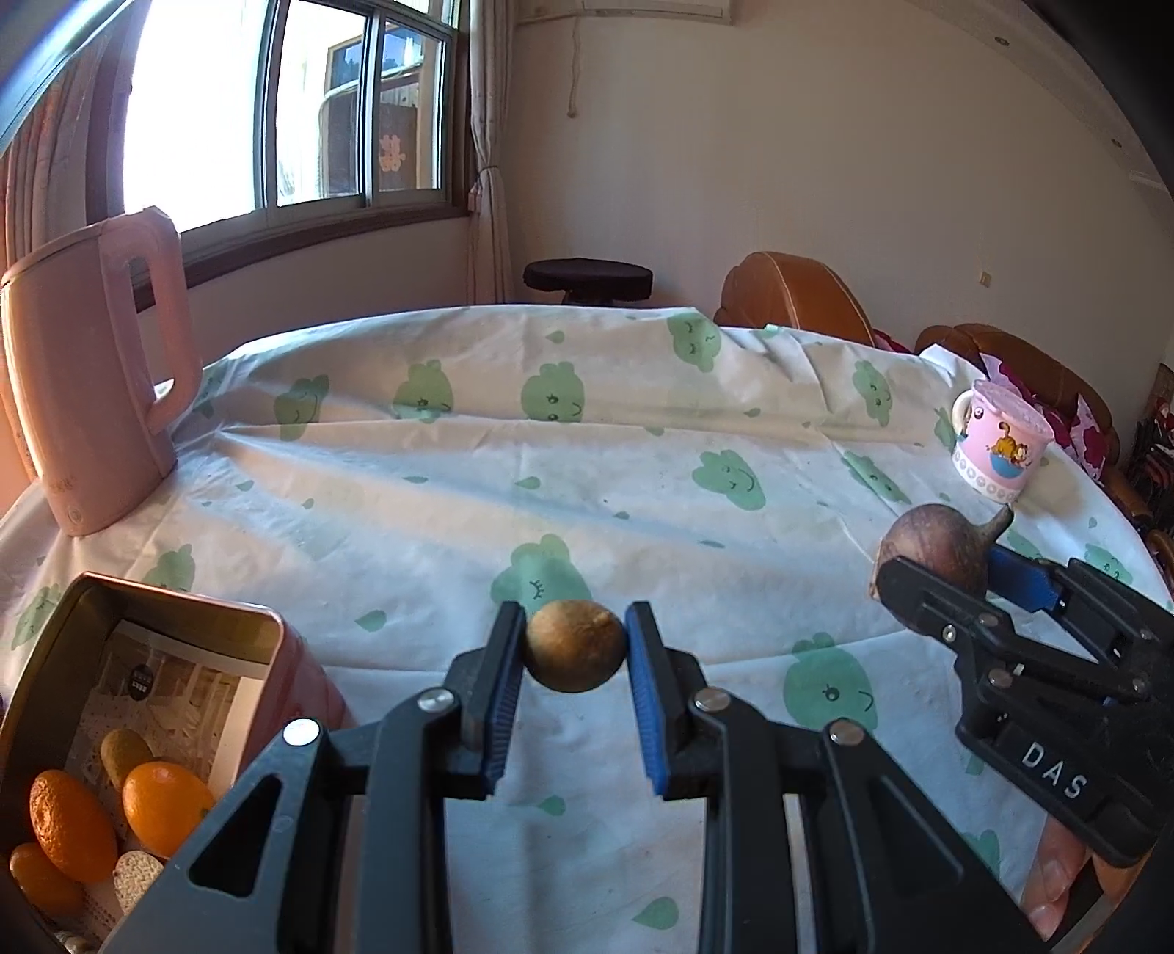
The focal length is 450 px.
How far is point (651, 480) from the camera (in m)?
0.261
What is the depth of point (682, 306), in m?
2.200
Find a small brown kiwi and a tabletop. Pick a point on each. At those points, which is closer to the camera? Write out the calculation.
Small brown kiwi: at (575, 656), depth ≈ 10.1 cm
Tabletop: at (587, 470), depth ≈ 26.3 cm
Compare the depths: 10.1 < 26.3
Answer: small brown kiwi
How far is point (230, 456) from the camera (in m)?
0.252
